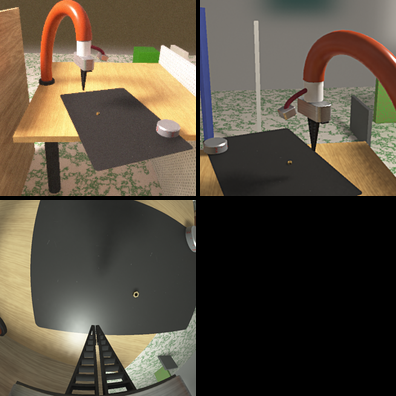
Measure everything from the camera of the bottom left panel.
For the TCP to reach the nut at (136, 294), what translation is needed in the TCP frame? Right 4.1 inches, up 1.3 inches and forward 3.0 inches.
